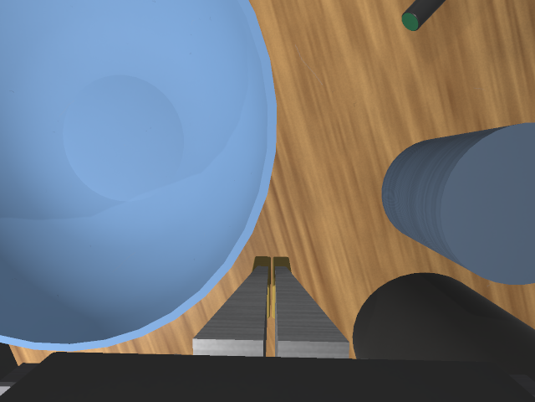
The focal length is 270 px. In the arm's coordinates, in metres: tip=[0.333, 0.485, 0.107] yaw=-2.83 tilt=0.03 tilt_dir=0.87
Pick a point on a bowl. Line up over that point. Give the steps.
Bowl: at (125, 162)
Going straight down, the gripper lands at: (272, 252)
Offset right in the image ~ -0.081 m
Offset up in the image ~ 0.050 m
Image right, in the arm's axes = (cos(yaw), sin(yaw)) = (cos(-2.83), sin(-2.83)) = (-0.952, -0.307)
Image up, in the arm's axes = (-sin(yaw), cos(yaw)) = (0.307, -0.952)
Move = offset right * image right + offset up * image up = -0.081 * (-0.952, -0.307) + 0.050 * (0.307, -0.952) = (0.092, -0.023) m
Goal = tip + move = (0.333, 0.485) + (0.092, -0.023) = (0.425, 0.462) m
Length of the move = sqrt(0.092**2 + (-0.023)**2) = 0.095 m
Lined up before the move (within 0.02 m)? 0.095 >= 0.02, so no
